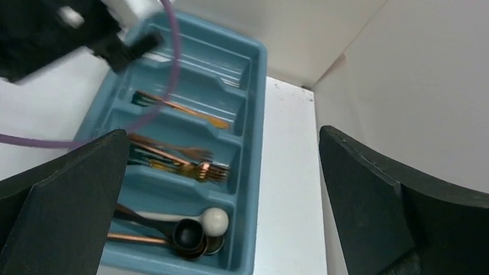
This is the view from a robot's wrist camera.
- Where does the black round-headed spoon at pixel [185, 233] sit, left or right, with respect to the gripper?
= left
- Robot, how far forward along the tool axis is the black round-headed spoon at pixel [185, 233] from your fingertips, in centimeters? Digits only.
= 8
